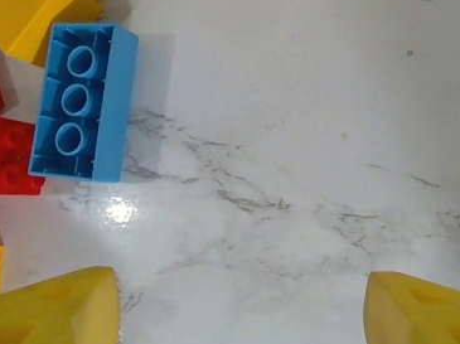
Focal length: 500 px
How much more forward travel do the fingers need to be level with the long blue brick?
12.0 cm
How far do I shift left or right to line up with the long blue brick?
6.8 cm to the left
